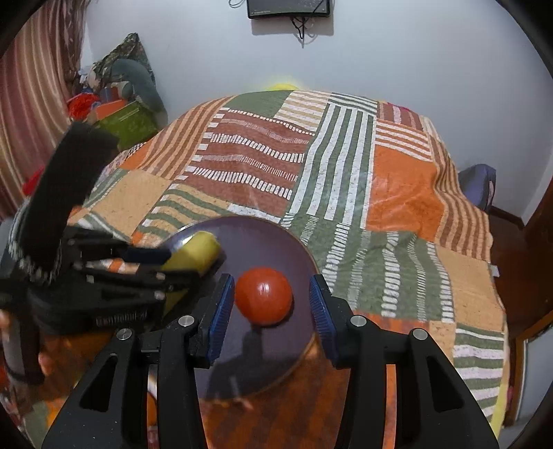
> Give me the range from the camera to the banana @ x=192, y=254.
19.1 cm
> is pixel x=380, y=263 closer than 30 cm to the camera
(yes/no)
yes
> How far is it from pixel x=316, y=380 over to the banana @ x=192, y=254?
15.3 cm
